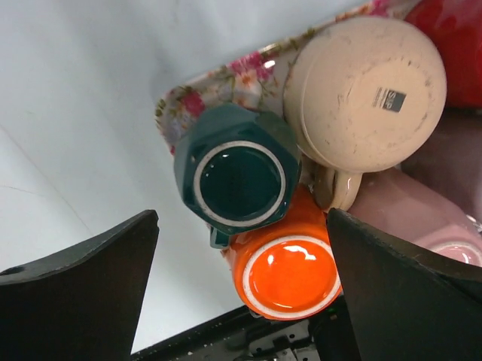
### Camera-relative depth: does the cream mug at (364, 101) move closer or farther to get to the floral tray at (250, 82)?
Farther

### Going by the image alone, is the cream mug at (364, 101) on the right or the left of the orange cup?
Right

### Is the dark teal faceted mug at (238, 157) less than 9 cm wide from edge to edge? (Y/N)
Y

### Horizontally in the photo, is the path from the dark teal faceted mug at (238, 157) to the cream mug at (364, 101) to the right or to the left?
Right

